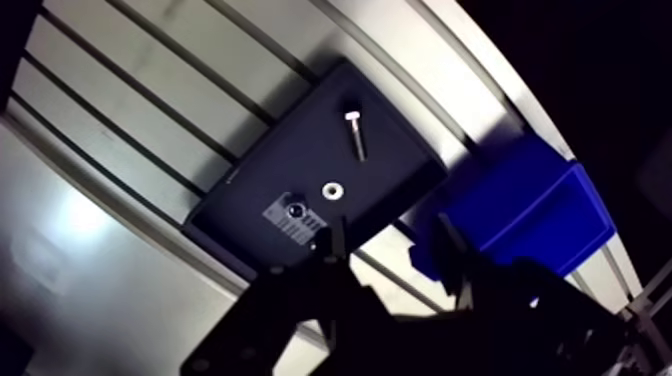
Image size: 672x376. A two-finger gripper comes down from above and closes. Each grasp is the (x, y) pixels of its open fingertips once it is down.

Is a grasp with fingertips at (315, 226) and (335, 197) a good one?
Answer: No

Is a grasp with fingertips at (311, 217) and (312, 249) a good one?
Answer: No

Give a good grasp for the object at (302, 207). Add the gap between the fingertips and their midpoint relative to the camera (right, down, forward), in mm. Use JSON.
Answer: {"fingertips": [[295, 186], [297, 221]], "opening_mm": 36, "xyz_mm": [-22, 12, 343]}

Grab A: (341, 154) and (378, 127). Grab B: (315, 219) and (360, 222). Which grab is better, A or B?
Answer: A

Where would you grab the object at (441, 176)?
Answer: [[249, 106], [301, 152]]

